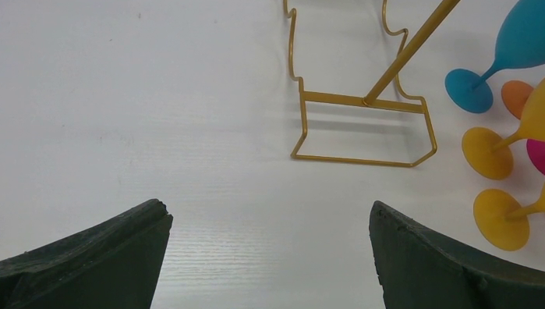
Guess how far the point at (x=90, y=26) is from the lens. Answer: 39.7 cm.
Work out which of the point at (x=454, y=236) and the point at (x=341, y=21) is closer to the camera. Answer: The point at (x=454, y=236).
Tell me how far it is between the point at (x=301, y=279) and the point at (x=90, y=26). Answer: 36.6 cm.
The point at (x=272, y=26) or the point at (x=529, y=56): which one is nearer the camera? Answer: The point at (x=529, y=56).
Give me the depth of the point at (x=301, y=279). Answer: 32.2 cm.
